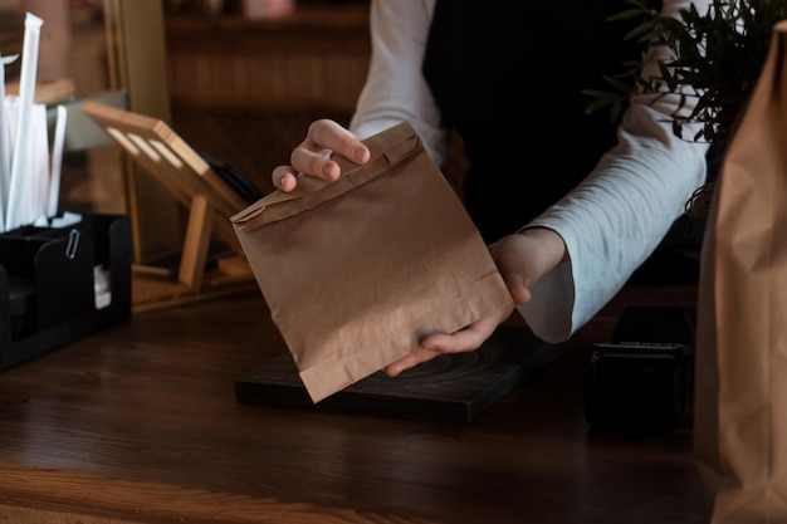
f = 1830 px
Q1. distance camera the spot at pixel x=612, y=416
A1. 1.24 m.

Q2. Tell me how far it is between the dark wooden serving board at pixel x=416, y=385 and the wooden menu holder at pixel x=186, y=191.
A2. 0.46 m.

Q3. What depth would a depth sensor at the camera report for the white straw at pixel x=23, y=126?
A3. 1.52 m.

Q4. distance the white straw at pixel x=23, y=126 and the kraft paper bag at pixel x=367, y=262
A4. 0.43 m.

Q5. The spot at pixel x=67, y=341 is how far from the spot at pixel x=723, y=305?
A5. 0.67 m.

